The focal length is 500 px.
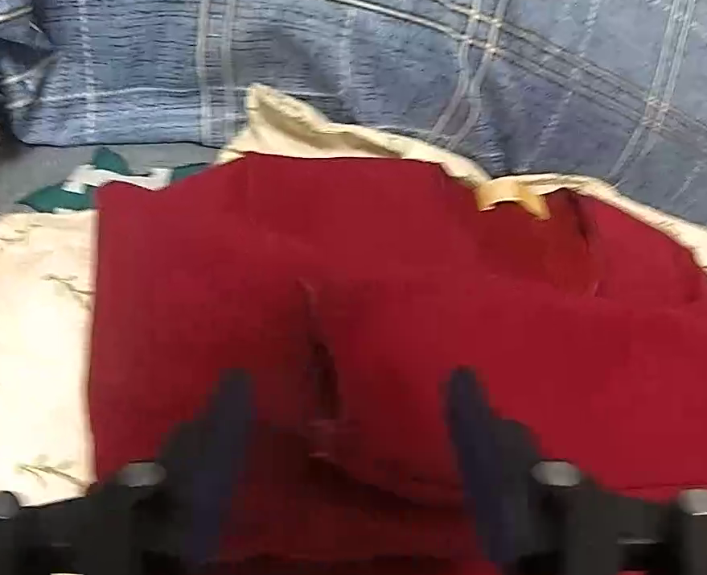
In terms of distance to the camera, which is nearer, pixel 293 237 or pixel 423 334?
pixel 423 334

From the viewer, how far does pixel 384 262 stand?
0.21 m

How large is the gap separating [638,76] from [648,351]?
0.630ft

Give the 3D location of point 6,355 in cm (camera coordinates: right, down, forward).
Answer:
(-14.0, 3.0, 16.3)

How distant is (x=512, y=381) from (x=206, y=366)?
4.45 inches

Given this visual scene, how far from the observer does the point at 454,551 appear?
14.4 cm

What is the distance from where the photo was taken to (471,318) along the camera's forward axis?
195 millimetres

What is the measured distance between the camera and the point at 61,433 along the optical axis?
15.2 centimetres

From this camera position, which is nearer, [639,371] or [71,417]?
[71,417]

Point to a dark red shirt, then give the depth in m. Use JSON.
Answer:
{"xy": [454, 337], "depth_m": 0.185}

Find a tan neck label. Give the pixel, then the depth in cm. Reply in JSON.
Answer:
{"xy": [508, 196], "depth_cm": 27.8}

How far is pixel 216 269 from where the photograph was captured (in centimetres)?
16.9

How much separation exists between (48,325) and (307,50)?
0.613 feet

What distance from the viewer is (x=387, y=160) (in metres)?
0.27

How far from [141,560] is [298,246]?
0.15m

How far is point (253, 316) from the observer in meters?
0.16

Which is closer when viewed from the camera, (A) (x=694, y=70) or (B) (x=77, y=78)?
(B) (x=77, y=78)

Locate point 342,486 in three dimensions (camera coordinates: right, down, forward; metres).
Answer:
(-0.003, 0.059, 0.139)

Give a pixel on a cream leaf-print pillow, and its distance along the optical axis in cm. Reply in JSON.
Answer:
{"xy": [4, 337], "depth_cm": 16.7}

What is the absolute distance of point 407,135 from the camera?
291 millimetres
